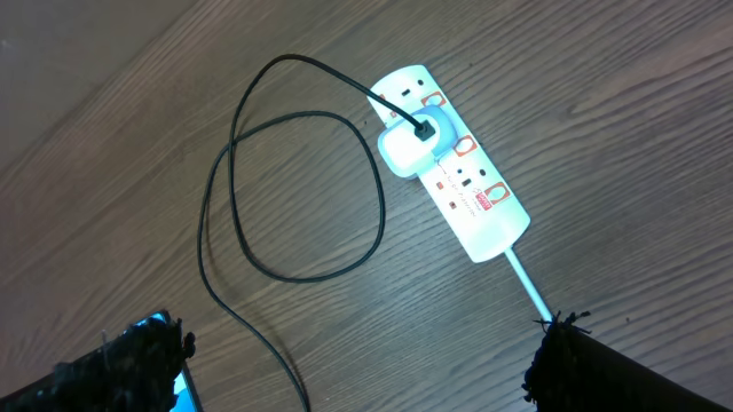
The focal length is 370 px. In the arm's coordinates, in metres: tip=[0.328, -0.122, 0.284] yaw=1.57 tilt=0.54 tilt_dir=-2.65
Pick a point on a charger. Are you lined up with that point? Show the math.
Charger: pixel (407, 147)
Going straight down, the gripper lands at: (444, 251)
Error right in the image ≈ -0.029 m
Error up in the image ≈ 0.098 m
Image right, in the arm's axes = (cos(yaw), sin(yaw)) = (cos(1.57), sin(1.57)) = (0.001, 1.000)
Image up, in the arm's axes = (-sin(yaw), cos(yaw)) = (-1.000, 0.001)
Move = error right × image right + error up × image up = -0.029 × (0.001, 1.000) + 0.098 × (-1.000, 0.001) = (-0.098, -0.029) m
Goal = tip + move = (0.328, -0.122) + (-0.098, -0.029) = (0.230, -0.151) m
Distance to move = √((-0.098)² + (-0.029)²) = 0.102 m
Lined up (within 0.02 m)? 0.102 ≥ 0.02, so no
